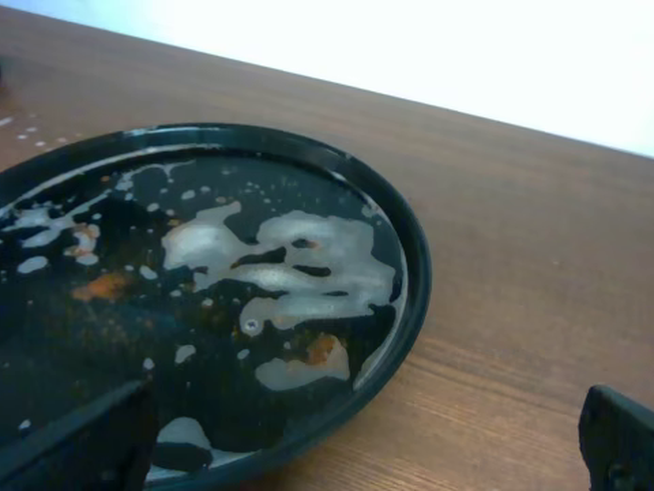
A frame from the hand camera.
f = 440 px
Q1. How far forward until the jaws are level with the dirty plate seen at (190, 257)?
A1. 234 mm

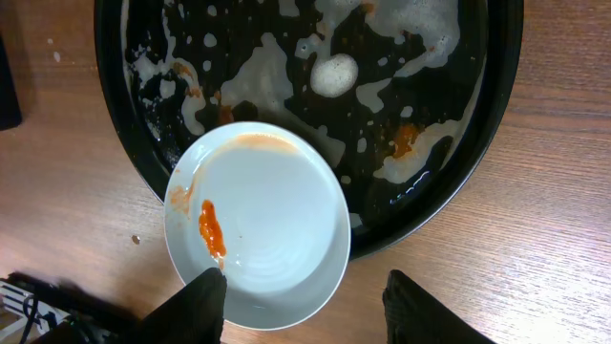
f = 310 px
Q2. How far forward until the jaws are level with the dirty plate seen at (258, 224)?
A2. 175 mm

